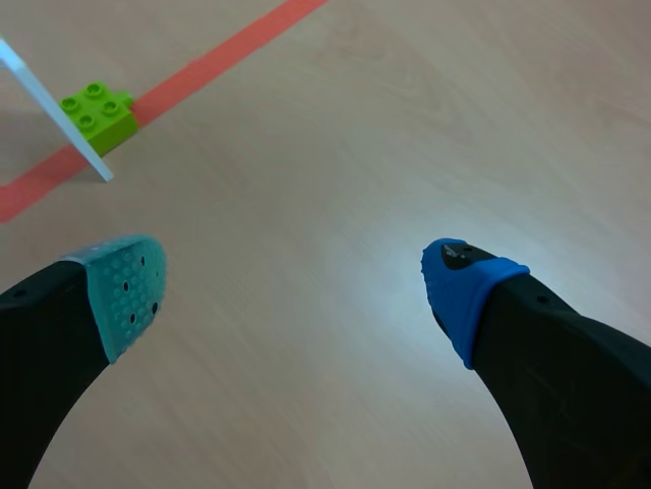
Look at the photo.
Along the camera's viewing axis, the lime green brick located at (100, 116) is 0.235m out.
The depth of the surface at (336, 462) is 0.212m.
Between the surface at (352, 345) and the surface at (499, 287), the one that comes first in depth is the surface at (499, 287).
